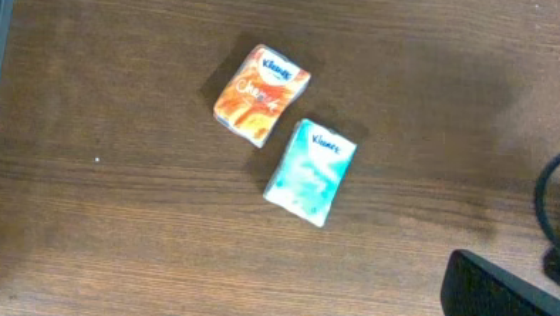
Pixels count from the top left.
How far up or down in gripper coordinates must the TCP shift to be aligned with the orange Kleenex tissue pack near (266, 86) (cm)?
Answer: Down 7.9cm.
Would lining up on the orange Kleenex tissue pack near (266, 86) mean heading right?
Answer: Yes.
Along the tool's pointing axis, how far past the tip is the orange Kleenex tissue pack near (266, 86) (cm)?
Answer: 29.9cm.
